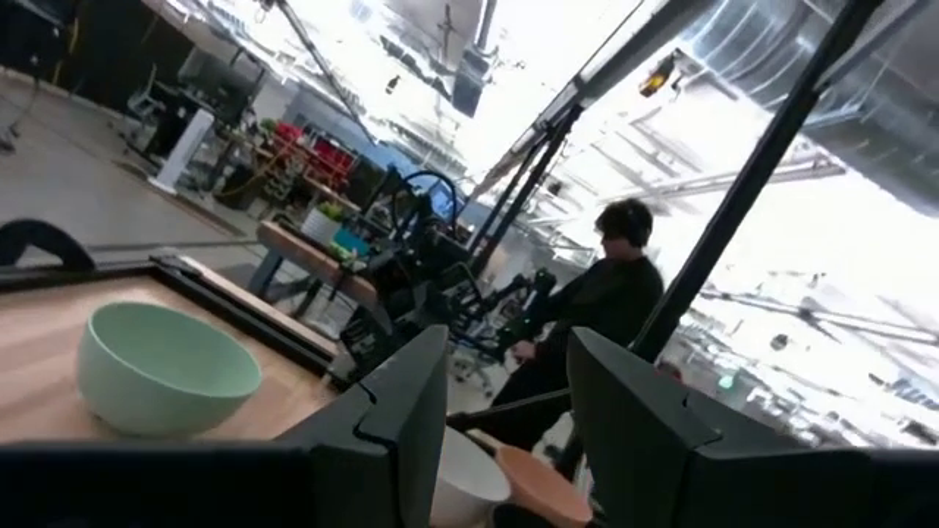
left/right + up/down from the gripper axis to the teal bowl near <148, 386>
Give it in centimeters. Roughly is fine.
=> left by 25 cm / down by 15 cm
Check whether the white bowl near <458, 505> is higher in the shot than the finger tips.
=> no
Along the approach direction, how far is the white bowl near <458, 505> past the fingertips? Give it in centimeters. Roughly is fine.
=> about 28 cm
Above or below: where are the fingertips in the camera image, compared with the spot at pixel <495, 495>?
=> above
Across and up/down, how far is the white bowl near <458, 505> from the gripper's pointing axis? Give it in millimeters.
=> left by 26 mm / down by 345 mm
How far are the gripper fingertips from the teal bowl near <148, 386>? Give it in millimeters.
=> about 356 mm
